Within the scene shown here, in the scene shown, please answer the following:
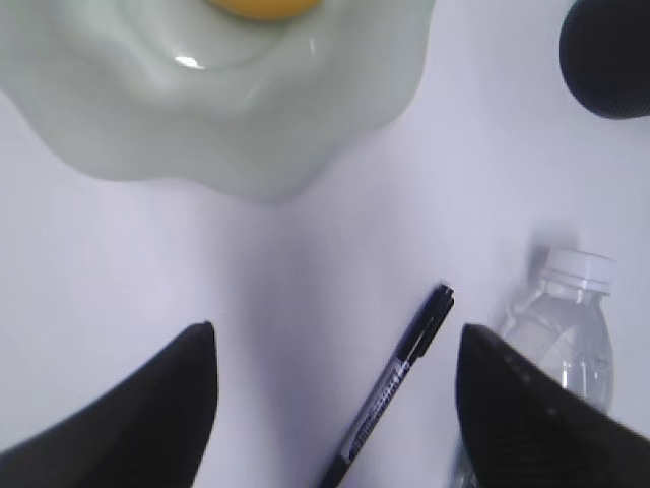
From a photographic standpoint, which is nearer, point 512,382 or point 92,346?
point 512,382

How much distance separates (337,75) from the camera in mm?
269

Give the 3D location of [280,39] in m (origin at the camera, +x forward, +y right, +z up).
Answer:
(0.255, -0.023, 0.095)

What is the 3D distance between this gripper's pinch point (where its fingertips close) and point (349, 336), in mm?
168

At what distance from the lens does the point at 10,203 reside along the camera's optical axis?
251 millimetres

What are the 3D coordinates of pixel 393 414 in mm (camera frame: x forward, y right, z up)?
(294, 40, -110)

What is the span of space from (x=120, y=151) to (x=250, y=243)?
81 millimetres

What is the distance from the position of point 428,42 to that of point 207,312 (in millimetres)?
190

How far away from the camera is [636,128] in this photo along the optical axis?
0.979ft

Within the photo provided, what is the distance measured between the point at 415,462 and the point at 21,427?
0.219 m

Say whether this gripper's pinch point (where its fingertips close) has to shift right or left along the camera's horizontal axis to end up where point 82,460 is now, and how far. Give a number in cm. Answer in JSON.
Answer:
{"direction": "left", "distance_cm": 3.5}

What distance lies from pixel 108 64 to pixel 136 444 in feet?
0.697

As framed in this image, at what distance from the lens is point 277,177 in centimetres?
26.9

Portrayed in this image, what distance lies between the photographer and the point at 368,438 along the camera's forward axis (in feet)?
0.958

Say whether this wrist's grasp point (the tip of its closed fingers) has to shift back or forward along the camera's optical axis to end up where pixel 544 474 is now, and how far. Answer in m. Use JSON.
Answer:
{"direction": "back", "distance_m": 0.044}

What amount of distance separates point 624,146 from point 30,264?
335mm

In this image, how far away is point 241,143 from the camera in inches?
10.42

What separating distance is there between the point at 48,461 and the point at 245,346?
214 millimetres

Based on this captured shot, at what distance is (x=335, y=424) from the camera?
289 millimetres

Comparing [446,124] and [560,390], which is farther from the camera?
[446,124]

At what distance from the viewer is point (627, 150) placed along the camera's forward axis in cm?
29.9

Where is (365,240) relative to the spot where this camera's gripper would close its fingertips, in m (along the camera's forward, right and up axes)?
(0.161, 0.020, 0.027)

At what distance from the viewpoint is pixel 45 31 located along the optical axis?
232 millimetres

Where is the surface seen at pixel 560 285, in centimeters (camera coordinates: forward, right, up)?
(29.0, 13.5, -3.4)

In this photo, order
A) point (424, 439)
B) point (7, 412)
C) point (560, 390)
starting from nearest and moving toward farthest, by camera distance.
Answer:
point (560, 390) → point (7, 412) → point (424, 439)

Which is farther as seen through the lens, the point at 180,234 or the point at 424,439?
the point at 424,439

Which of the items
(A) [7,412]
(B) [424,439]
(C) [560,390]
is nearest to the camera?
(C) [560,390]
